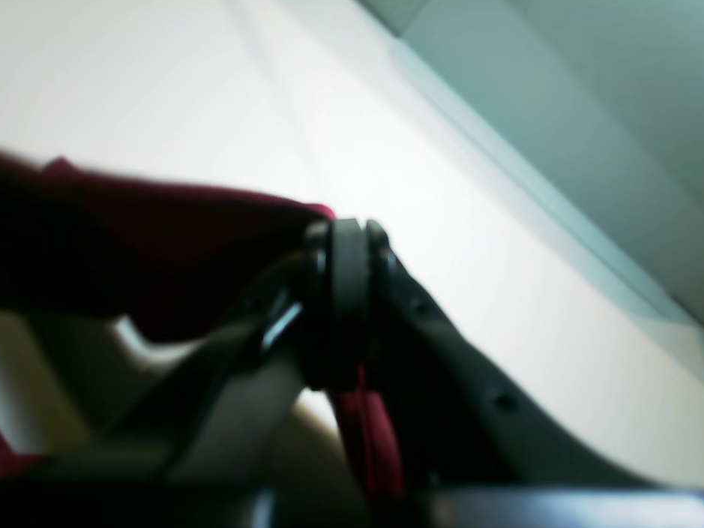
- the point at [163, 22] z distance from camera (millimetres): 307
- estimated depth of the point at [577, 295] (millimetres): 456
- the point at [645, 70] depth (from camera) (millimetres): 427
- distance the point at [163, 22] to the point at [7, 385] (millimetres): 274
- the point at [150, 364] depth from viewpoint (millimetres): 197
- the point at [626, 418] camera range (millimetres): 402
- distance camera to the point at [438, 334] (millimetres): 78
